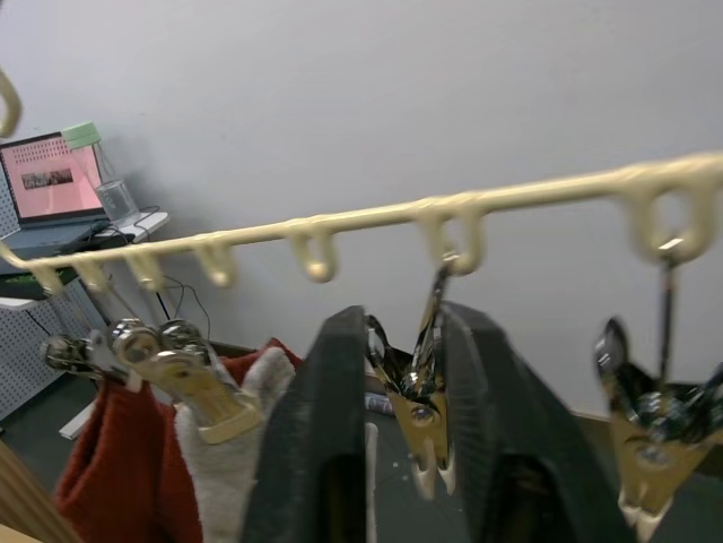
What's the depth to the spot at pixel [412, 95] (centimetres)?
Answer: It's about 77.1 cm away.
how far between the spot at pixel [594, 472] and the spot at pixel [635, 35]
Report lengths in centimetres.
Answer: Somewhere around 73.2 cm.
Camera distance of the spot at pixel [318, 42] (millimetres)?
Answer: That's 788 mm.
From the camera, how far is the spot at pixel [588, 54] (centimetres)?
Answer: That's 63.9 cm.
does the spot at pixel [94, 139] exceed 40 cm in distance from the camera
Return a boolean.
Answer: true
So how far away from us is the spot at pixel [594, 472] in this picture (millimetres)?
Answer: Looks like 63 mm.
